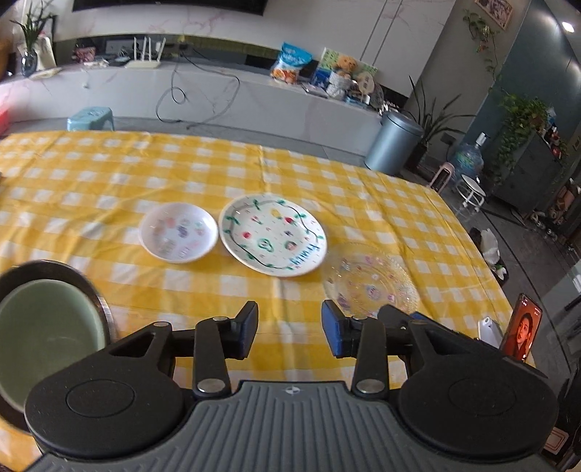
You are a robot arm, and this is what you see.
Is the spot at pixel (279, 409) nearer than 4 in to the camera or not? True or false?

True.

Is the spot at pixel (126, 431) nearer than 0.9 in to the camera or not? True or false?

False.

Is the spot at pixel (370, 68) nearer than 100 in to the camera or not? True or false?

True.

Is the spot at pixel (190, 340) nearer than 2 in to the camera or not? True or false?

False.

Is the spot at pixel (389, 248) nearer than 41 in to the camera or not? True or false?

True.

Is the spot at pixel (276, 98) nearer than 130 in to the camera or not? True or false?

True.

